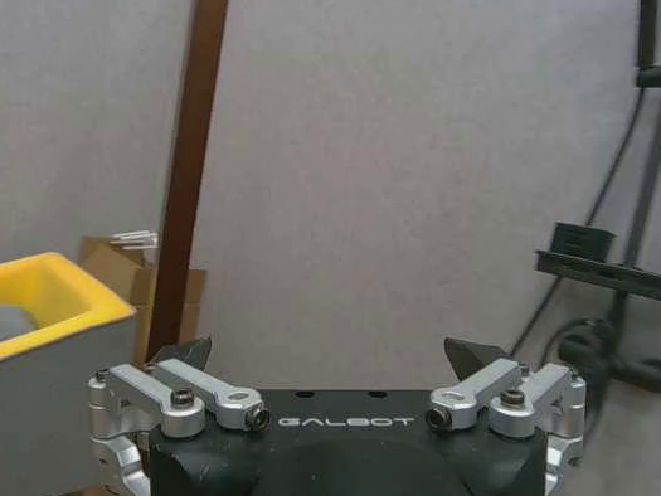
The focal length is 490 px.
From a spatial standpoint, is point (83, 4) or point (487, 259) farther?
point (83, 4)

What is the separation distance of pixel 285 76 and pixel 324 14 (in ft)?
0.692

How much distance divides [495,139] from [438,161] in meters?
0.138

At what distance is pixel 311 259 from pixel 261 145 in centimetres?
42.2

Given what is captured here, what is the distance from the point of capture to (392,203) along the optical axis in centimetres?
124.2

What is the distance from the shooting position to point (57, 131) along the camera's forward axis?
1.854 m

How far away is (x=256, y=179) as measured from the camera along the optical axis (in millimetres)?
1561

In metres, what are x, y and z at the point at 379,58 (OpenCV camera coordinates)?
(0.127, -0.494, 1.277)

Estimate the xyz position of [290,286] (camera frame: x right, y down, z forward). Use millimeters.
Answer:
(-119, 112, 1453)

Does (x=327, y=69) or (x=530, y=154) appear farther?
(x=327, y=69)

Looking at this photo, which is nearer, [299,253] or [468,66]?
[468,66]

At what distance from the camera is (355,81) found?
1.323 metres

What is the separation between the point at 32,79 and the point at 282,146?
1074 mm

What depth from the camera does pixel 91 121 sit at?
189.9cm

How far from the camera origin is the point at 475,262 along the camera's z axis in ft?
3.615

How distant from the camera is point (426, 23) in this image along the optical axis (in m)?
1.193

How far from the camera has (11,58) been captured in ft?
5.691

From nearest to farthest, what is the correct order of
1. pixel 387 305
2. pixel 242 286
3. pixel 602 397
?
1. pixel 602 397
2. pixel 387 305
3. pixel 242 286

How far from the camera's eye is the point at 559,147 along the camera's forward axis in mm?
998

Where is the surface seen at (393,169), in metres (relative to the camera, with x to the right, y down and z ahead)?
(0.157, -0.198, 1.242)

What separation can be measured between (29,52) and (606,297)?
2003 millimetres

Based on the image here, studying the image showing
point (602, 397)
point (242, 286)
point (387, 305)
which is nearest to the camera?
point (602, 397)

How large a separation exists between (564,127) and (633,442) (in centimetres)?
59.7
